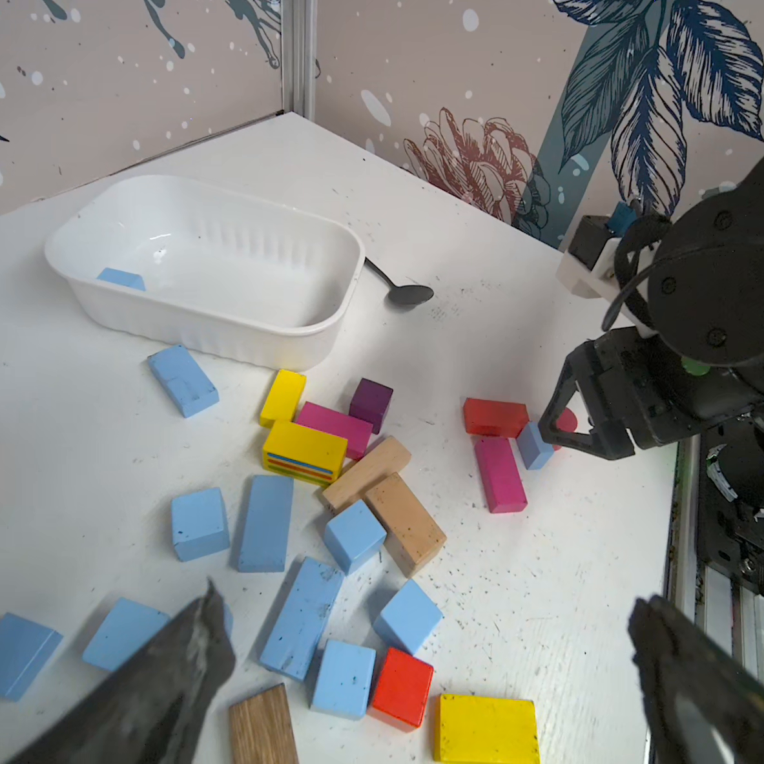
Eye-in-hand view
Operator: How far are the pincers' tips from the white ribbed plastic tub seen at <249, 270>, in m?
Robot: My estimate: 0.447m.
Operator: The red block seen at <400, 697> is to the right of the end effector, true?
Robot: No.
Operator: Up or down relative to the camera picture to get the arm pointing at the red block seen at <400, 697>?
Robot: That's a move down.
